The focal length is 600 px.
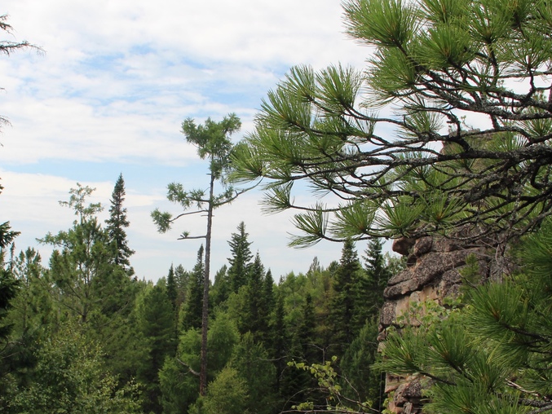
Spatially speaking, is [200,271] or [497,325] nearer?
[497,325]

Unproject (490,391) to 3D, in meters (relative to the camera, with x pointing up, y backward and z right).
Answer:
(-0.81, -2.67, 0.93)

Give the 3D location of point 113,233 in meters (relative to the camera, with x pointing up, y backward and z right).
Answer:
(-1.68, -37.25, -10.28)

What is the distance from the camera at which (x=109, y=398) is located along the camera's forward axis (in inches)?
474

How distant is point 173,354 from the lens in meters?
39.4

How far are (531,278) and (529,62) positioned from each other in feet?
2.99

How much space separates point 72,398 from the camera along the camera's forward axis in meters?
10.5

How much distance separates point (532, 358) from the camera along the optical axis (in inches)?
112

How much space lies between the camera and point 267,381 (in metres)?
28.0

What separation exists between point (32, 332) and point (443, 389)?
976cm

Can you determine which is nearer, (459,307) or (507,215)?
(507,215)

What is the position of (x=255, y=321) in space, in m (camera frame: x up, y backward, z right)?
(-6.59, -34.21, -1.20)

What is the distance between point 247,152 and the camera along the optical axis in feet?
9.93

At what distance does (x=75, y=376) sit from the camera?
34.8 ft

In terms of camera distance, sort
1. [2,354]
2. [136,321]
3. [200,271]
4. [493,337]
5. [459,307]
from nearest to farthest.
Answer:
[493,337], [459,307], [2,354], [136,321], [200,271]

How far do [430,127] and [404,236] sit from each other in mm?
602

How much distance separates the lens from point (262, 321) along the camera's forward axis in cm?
3450

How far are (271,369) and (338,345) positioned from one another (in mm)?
5413

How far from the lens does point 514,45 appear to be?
104 inches

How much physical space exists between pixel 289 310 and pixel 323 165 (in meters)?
42.6

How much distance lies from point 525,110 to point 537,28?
0.81 m

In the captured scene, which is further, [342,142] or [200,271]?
[200,271]

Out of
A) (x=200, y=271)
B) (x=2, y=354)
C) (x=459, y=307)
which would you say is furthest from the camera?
(x=200, y=271)
